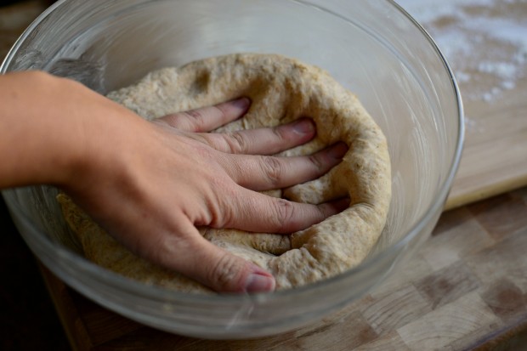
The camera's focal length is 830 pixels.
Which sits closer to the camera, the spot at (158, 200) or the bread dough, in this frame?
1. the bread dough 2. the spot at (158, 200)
2.
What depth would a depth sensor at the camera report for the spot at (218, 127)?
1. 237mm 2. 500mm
2.
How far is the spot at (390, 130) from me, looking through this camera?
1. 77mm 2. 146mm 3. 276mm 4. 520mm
4.
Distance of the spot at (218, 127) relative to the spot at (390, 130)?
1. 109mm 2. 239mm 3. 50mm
1.
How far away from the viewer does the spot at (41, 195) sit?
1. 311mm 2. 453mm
2.
